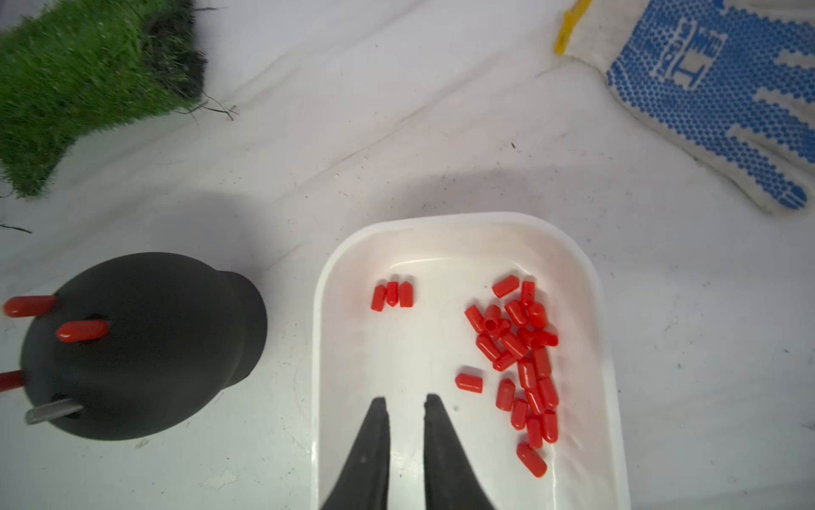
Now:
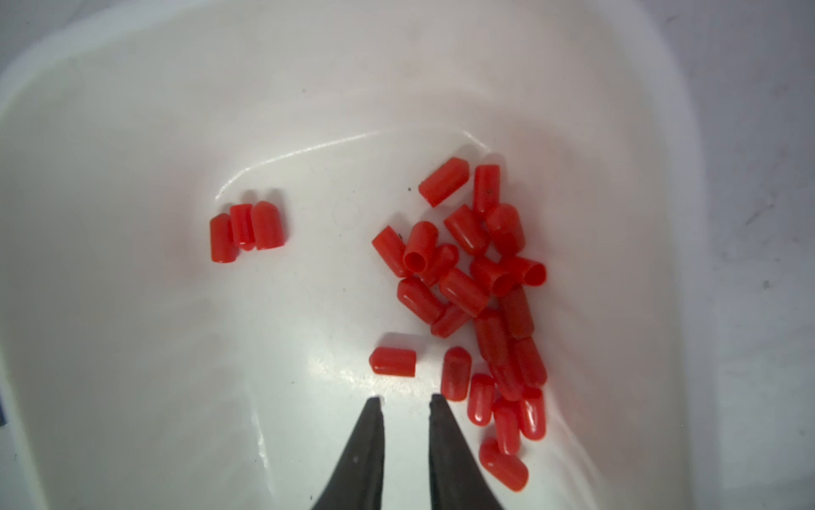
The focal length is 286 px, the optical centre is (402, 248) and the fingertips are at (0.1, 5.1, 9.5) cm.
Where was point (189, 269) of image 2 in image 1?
[360, 312]
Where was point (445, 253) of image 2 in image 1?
[504, 323]
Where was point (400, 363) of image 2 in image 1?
[473, 384]
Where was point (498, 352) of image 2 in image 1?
[530, 384]
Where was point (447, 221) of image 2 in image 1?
[506, 306]
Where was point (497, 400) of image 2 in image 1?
[529, 414]
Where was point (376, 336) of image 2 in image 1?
[458, 366]
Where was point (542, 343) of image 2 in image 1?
[556, 381]
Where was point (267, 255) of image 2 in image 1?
[401, 310]
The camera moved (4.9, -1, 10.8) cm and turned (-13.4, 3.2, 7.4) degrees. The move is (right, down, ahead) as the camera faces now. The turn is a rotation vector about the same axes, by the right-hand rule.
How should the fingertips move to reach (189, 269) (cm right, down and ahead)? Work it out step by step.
Match in image 1: (360, 312)
Lens distortion: small
Without the rotation = (360, 312) rotated by (13.4, -3.2, -7.4) degrees = (349, 250)
Parallax in x = 349 − 189 = 160 px
Pixels from centre = 349 − 402 = -53 px
Depth = (focal length × move right − pixels from centre × move ahead) / parallax = (286 × 4.9 − (-53) × 10.8) / 160 = (1401.4 − (-572.4)) / 160 = 1973.8 / 160 = 12.3 cm
Right of the camera = (x − centre x) × depth / focal length = (189 − 402) × 12.3 / 286 = -9.2 cm
Down from the camera = (y − centre y) × depth / focal length = (269 − 248) × 12.3 / 286 = 0.9 cm
From the fingertips = (right, down, depth) − fingertips = (-9.2, 0.9, 12.3) − (0.1, 5.1, 9.5) = (-9.3, -4.2, 2.8) cm
Would the fingertips close on that exact spot? no
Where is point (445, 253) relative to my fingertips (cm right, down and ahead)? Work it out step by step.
Match in image 1: (504, 323)
Lens distortion: small
Without the rotation = (504, 323) rotated by (13.4, -3.2, -7.4) degrees = (488, 242)
Parallax in x = 488 − 445 = 43 px
Pixels from centre = 488 − 402 = 86 px
Depth = (focal length × move right − pixels from centre × move ahead) / parallax = (286 × 4.9 − 86 × 10.8) / 43 = (1401.4 − 928.8) / 43 = 472.6 / 43 = 11.0 cm
Right of the camera = (x − centre x) × depth / focal length = (445 − 402) × 11.0 / 286 = 1.7 cm
Down from the camera = (y − centre y) × depth / focal length = (253 − 248) × 11.0 / 286 = 0.2 cm
From the fingertips = (right, down, depth) − fingertips = (1.7, 0.2, 11.0) − (0.1, 5.1, 9.5) = (1.6, -4.9, 1.5) cm
Would the fingertips close on that exact spot? no
